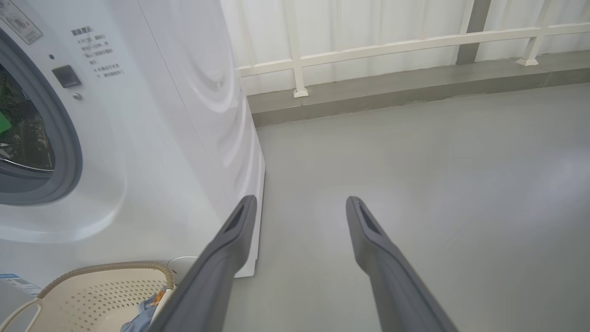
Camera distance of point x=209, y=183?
36.9cm
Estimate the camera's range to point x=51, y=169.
33.9cm
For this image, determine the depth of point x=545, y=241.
49.1cm
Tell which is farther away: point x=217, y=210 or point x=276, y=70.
point x=276, y=70
